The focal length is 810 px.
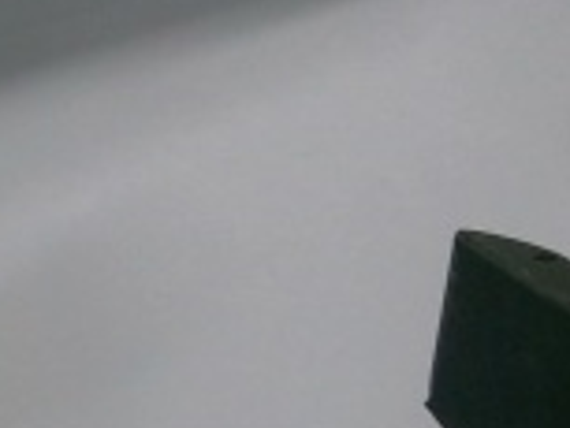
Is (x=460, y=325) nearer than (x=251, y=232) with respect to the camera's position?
Yes

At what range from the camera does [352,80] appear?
11.29 inches

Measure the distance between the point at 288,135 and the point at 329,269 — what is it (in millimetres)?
47

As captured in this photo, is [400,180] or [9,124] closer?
[9,124]

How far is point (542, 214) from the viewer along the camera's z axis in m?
0.29

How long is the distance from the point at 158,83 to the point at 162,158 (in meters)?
0.03

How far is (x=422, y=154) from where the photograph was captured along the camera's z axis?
28.2 cm

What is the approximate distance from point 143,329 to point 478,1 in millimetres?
204

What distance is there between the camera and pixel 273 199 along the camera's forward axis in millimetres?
245

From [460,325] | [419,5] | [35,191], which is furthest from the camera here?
[419,5]

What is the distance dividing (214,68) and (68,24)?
48mm

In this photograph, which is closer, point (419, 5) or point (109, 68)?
point (109, 68)

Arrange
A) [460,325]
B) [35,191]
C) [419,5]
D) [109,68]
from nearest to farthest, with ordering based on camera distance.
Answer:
1. [460,325]
2. [35,191]
3. [109,68]
4. [419,5]

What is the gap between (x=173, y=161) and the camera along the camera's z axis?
23.7cm

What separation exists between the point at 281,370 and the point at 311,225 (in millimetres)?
50

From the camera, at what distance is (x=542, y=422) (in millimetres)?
94

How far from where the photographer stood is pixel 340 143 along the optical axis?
0.27 m

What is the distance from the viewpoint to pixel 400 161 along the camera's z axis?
275mm

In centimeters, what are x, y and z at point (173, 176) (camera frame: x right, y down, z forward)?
(-3.3, -1.1, 23.4)

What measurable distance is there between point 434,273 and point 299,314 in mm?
50

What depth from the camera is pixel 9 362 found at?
184mm

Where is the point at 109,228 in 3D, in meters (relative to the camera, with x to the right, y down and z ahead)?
(-0.047, 0.004, 0.216)

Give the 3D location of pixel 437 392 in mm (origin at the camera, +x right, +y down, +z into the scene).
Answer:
(21, 25, 116)
